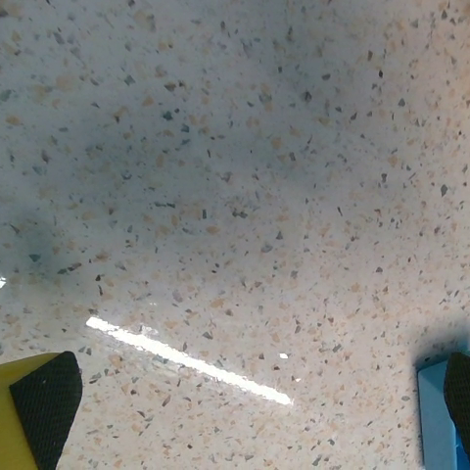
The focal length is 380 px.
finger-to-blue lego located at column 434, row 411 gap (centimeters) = 10.9
